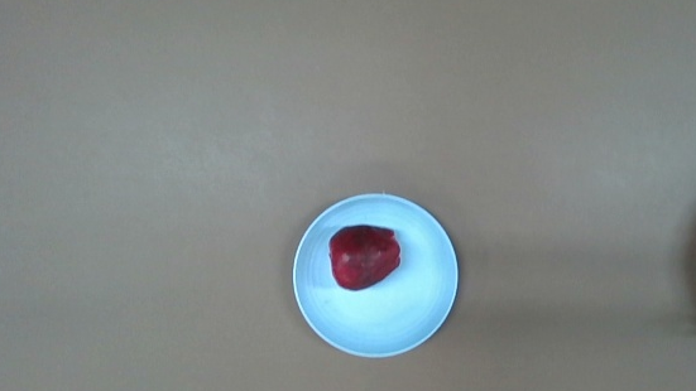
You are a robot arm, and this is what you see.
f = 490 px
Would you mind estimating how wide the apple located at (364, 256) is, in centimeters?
roughly 7.7 centimeters

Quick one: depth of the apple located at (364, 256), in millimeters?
roughly 539 millimeters

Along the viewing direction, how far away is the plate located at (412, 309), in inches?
roughly 24.3 inches

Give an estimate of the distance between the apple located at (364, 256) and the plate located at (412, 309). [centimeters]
roughly 11.7 centimeters

